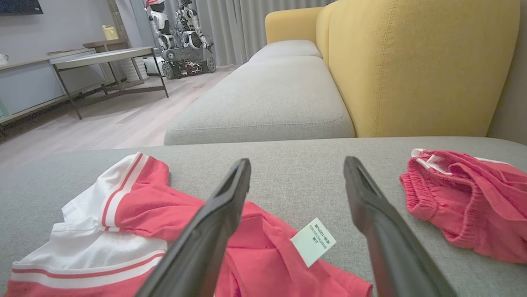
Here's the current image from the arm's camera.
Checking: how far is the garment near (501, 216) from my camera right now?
Around 6.8 inches.
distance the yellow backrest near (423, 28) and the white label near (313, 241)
Around 18.8 inches.
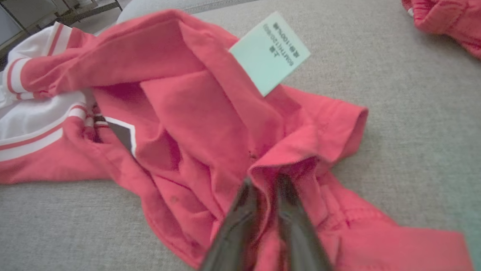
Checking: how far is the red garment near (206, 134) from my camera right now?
Around 4.1 inches.
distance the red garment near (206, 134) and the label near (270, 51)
Around 2.1 inches.
